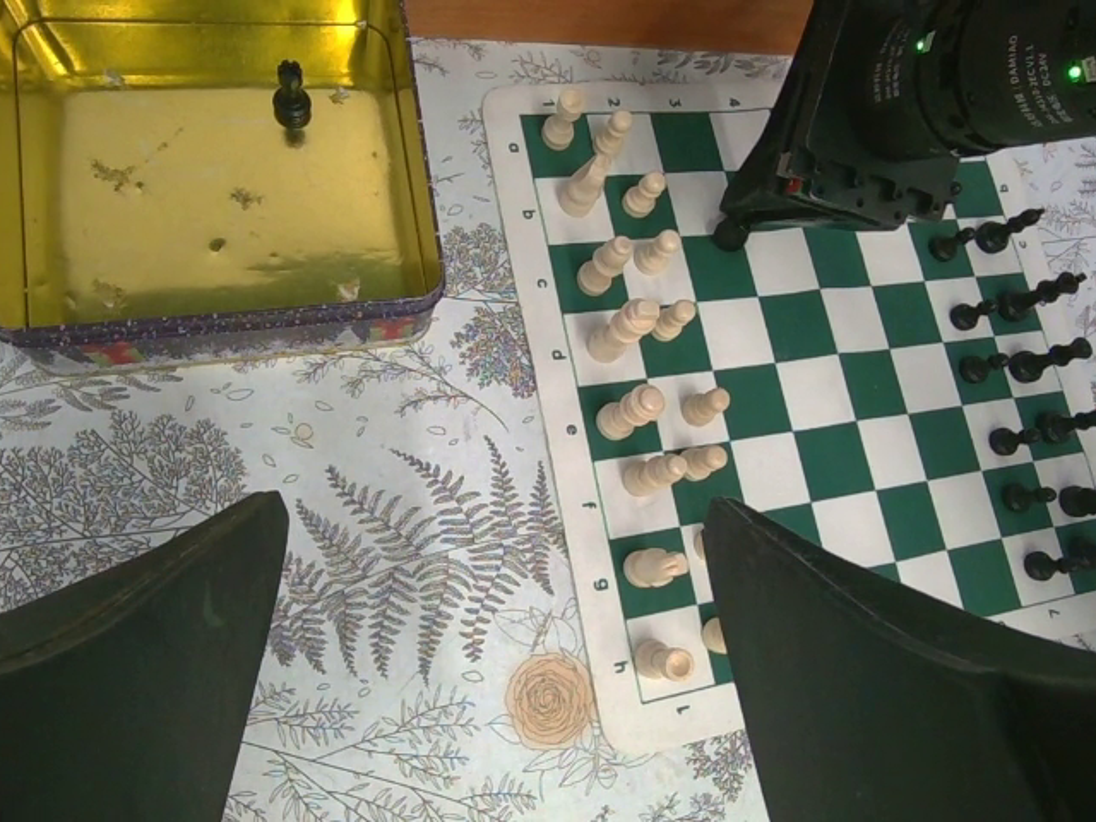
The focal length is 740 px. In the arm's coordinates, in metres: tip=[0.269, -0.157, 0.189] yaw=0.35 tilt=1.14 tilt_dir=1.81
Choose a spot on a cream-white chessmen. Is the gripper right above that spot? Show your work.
Cream-white chessmen: pixel (557, 132)
Where the gripper would land: (407, 564)
Offset right in the picture ≈ 0.067 m
Offset up in the picture ≈ 0.217 m
Picture right, in the arm's axes = (cos(yaw), sin(yaw)) = (cos(0.35), sin(0.35)) = (0.939, 0.343)
Picture up, in the arm's axes = (-sin(yaw), cos(yaw)) = (-0.343, 0.939)
Move = offset right × picture right + offset up × picture up = 0.067 × (0.939, 0.343) + 0.217 × (-0.343, 0.939) = (-0.012, 0.227) m
Target = tip + move = (0.269, -0.157) + (-0.012, 0.227) = (0.257, 0.070) m
Distance to move = √((-0.012)² + 0.227²) = 0.227 m
Lined up (within 0.02 m)? 0.227 ≥ 0.02, so no
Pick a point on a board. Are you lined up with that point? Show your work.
Board: pixel (850, 428)
Where the gripper would land: (407, 564)
Offset right in the picture ≈ 0.229 m
Offset up in the picture ≈ 0.073 m
Picture right, in the arm's axes = (cos(yaw), sin(yaw)) = (cos(0.35), sin(0.35)) = (0.939, 0.343)
Picture up, in the arm's axes = (-sin(yaw), cos(yaw)) = (-0.343, 0.939)
Move = offset right × picture right + offset up × picture up = 0.229 × (0.939, 0.343) + 0.073 × (-0.343, 0.939) = (0.190, 0.147) m
Target = tip + move = (0.269, -0.157) + (0.190, 0.147) = (0.459, -0.010) m
Distance to move = √(0.190² + 0.147²) = 0.240 m
Lined up (within 0.02 m)? 0.240 ≥ 0.02, so no
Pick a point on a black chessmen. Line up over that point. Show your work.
Black chessmen: pixel (1026, 363)
Where the gripper would land: (407, 564)
Offset right in the picture ≈ 0.344 m
Offset up in the picture ≈ 0.116 m
Picture right, in the arm's axes = (cos(yaw), sin(yaw)) = (cos(0.35), sin(0.35)) = (0.939, 0.343)
Picture up, in the arm's axes = (-sin(yaw), cos(yaw)) = (-0.343, 0.939)
Move = offset right × picture right + offset up × picture up = 0.344 × (0.939, 0.343) + 0.116 × (-0.343, 0.939) = (0.283, 0.227) m
Target = tip + move = (0.269, -0.157) + (0.283, 0.227) = (0.552, 0.070) m
Distance to move = √(0.283² + 0.227²) = 0.363 m
Lined up before moving (within 0.02 m)? 0.363 ≥ 0.02, so no
